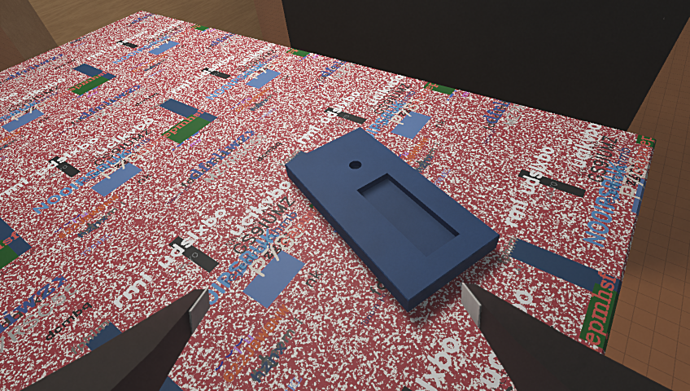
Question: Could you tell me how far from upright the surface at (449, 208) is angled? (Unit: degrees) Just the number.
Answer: 90

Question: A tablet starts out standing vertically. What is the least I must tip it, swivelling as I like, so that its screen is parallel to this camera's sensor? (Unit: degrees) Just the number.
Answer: 46

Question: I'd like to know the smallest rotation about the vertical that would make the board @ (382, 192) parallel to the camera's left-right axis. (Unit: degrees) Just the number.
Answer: 56

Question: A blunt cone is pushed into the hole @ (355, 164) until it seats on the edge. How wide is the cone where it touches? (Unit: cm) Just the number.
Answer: 1

